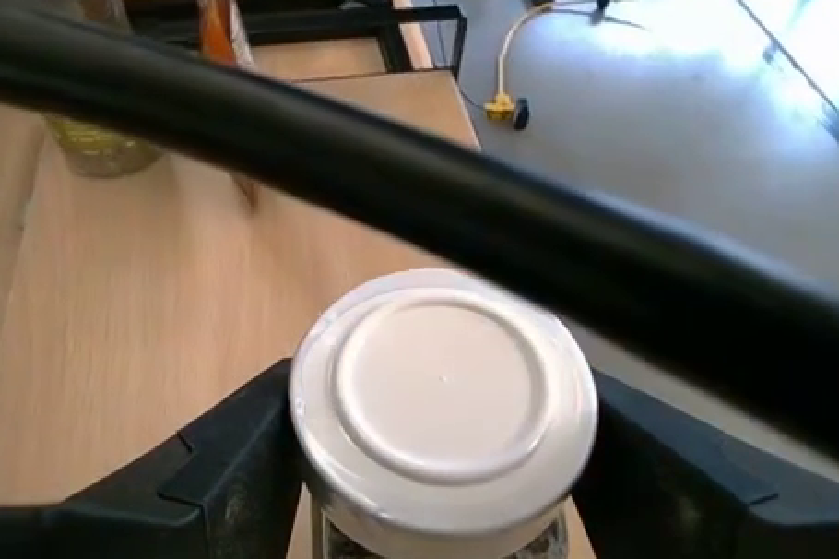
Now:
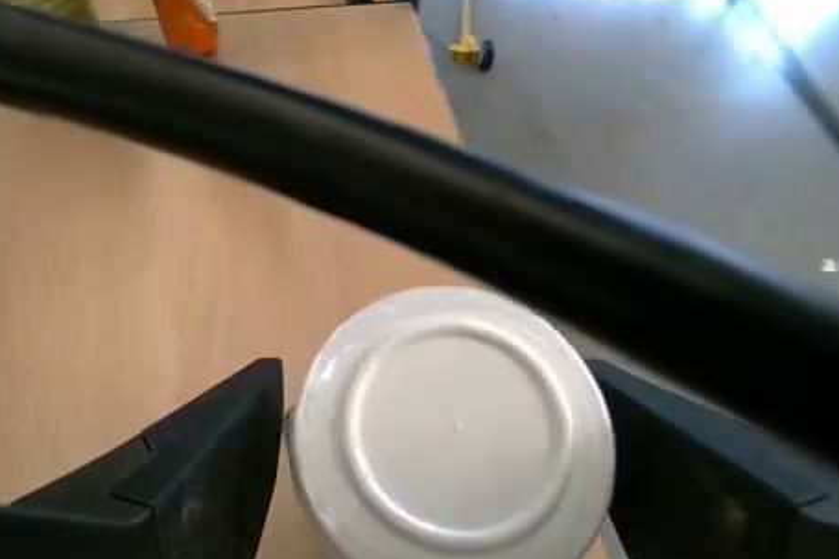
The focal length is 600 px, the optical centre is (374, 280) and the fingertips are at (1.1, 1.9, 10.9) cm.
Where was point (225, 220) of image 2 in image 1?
[269, 264]
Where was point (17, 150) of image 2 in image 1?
[72, 208]
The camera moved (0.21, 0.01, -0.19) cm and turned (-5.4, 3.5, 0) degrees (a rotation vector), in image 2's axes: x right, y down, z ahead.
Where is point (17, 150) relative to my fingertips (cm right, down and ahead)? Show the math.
Same point in image 1: (72, 208)
Lens distortion: small
With the camera's turn undone = (72, 208) rotated by (5.4, -3.5, 0) degrees = (19, 146)
Disparity in y = 146 - 150 = -4 px, too small to triangulate
Estimated depth ≈ 23.4 cm
Right of the camera ≈ -14.1 cm
Down from the camera ≈ -5.1 cm
Offset = (right, down, depth) - fingertips = (-14.1, -5.1, 23.4) - (1.1, 1.9, 10.9) = (-15.2, -7.0, 12.5) cm
Would the fingertips close on that exact spot? no
